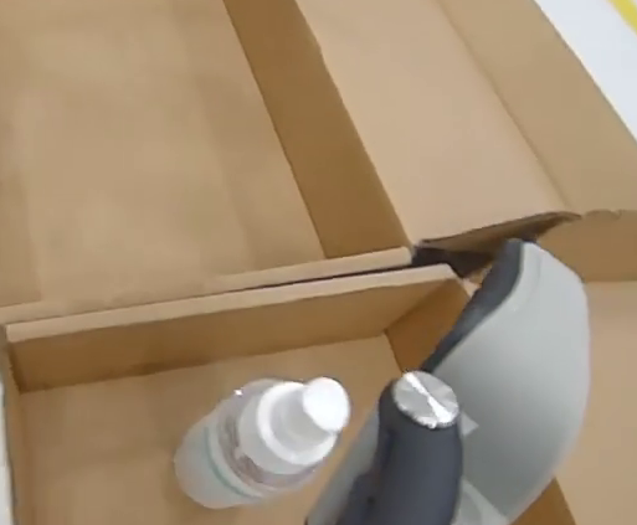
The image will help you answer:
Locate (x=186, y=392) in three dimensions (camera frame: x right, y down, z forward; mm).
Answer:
(-67, 67, 301)

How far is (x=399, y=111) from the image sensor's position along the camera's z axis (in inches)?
14.53

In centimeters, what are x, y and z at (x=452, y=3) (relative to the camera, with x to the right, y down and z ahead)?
(10.9, -21.6, 53.4)

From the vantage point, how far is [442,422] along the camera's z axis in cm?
9.2

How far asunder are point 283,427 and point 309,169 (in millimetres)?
211

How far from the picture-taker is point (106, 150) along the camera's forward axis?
0.344 m

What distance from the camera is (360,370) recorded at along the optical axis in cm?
34.2

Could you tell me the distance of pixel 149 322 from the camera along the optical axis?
0.246 meters

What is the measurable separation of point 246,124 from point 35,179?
14.2 cm

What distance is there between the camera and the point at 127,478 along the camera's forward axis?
0.272 metres

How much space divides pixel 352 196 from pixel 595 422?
0.152 m

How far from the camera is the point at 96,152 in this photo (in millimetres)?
341

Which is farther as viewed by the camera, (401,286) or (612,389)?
(612,389)

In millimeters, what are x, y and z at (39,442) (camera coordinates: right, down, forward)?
(-130, 88, 262)

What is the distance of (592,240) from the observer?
1.062 ft

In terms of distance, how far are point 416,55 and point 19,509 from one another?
1.226 feet

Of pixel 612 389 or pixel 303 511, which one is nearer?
pixel 303 511

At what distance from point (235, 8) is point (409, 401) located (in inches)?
15.42

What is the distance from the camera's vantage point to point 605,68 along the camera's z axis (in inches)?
67.03
